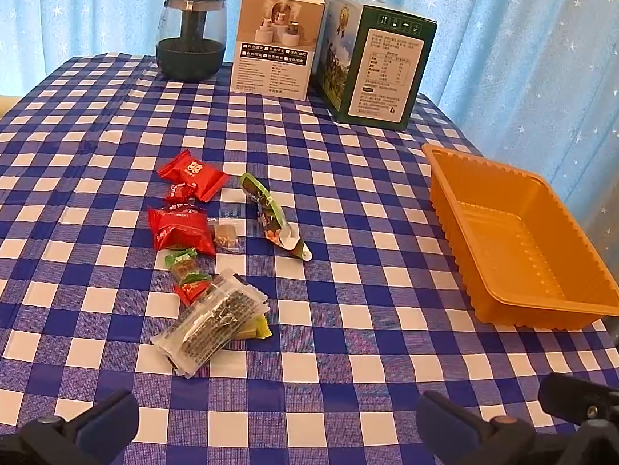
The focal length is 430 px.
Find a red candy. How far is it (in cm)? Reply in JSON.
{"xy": [180, 226], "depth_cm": 37.5}
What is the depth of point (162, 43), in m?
0.659
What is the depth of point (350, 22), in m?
0.553
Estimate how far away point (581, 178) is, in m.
0.952
